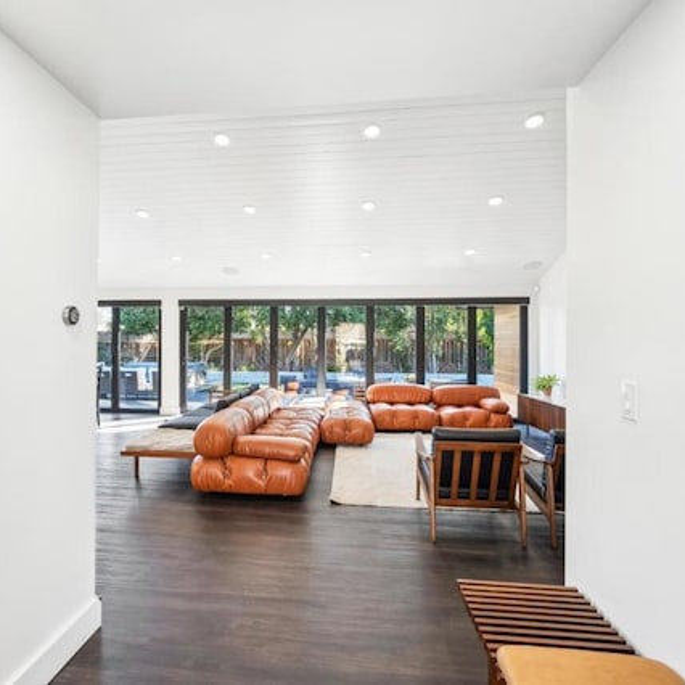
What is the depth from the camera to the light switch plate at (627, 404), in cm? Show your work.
Opposite edges: (629, 381), (629, 421)
True size parallel to the image plane ≈ 13.5 cm
Size in pixels = 421 − 381 = 40 px
Focal length ≈ 430 px
Depth = focal length × true size ÷ size in pixels = 430 × 13.5 ÷ 40 = 145.1 cm
